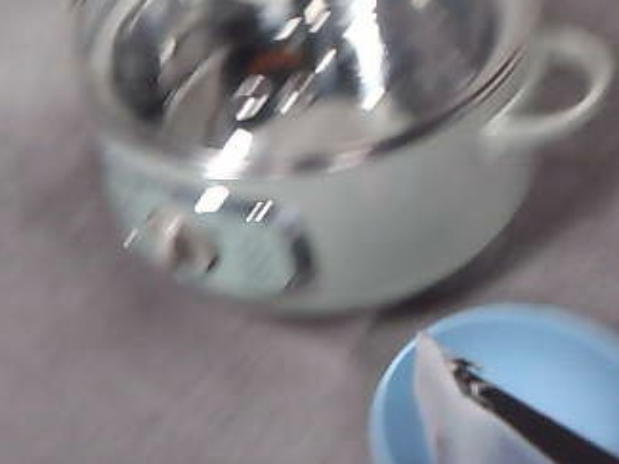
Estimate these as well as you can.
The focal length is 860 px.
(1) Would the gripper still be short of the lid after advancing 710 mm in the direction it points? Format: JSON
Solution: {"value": false}
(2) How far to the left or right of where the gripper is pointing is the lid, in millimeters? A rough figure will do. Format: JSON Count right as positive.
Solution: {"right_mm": 68}
